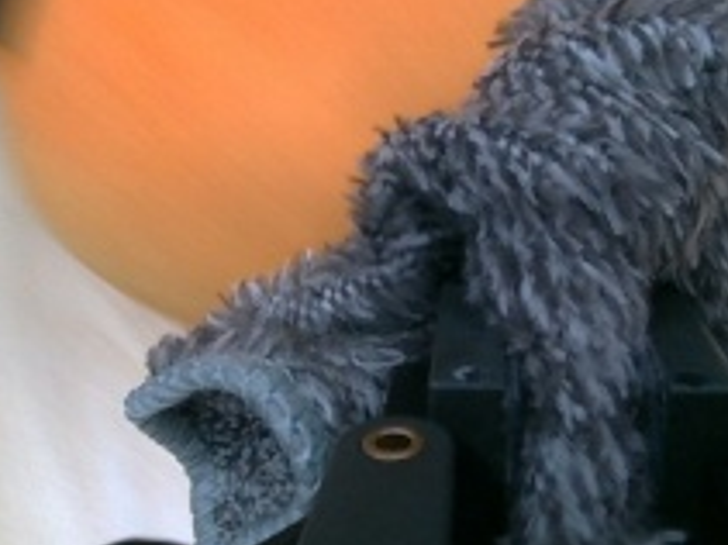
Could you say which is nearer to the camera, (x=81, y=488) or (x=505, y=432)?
(x=505, y=432)

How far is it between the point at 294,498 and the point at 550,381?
0.118 feet

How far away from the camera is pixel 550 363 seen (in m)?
0.075

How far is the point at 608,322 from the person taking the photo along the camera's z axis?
0.076m

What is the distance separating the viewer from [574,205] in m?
0.078

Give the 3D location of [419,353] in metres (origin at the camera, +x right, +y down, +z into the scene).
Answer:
(0.007, 0.010, 0.090)

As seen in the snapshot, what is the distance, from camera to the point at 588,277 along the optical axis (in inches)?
3.03

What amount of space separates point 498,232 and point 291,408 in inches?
1.25

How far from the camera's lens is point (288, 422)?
0.089m

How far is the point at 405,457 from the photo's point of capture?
0.224ft

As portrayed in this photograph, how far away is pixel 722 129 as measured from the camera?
82 millimetres

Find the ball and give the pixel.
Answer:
[250,46]

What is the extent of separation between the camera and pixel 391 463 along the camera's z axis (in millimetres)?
67

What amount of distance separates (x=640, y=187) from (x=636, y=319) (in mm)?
14

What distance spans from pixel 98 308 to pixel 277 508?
0.360ft

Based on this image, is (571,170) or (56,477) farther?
(56,477)

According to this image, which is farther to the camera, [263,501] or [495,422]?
[263,501]

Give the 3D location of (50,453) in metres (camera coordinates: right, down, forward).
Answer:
(-0.065, 0.038, 0.169)
